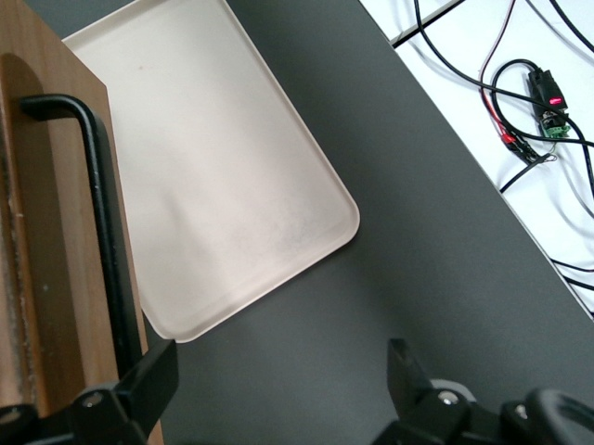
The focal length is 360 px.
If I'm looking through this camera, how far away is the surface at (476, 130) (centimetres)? 44.7 cm
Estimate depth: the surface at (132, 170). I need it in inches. 16.8 in
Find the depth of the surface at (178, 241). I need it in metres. 0.422 m
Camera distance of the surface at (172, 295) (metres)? 0.417 m
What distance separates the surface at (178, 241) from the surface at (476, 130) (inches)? 15.4 in
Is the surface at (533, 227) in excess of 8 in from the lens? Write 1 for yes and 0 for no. 1
